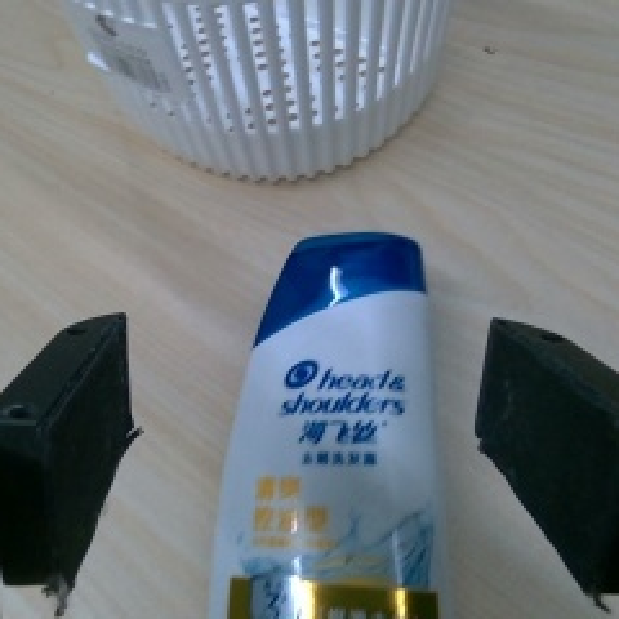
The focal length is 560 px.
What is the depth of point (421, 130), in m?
0.226
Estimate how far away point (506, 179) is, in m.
0.210
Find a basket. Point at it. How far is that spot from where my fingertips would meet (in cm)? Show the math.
Where the fingertips would meet: at (293, 342), depth ~ 11.2 cm
Basket: at (266, 86), depth ~ 17.7 cm
Forward = object depth - fingertip depth = 17.7 - 11.2 = 6.5 cm
Right of the fingertips ~ -0.3 cm
Down from the fingertips ~ -7.7 cm
Straight-line distance = sqrt(forward**2 + right**2 + down**2) = sqrt(6.5**2 + (-0.3)**2 + (-7.7)**2) = 10.1 cm
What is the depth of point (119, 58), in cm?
18.7
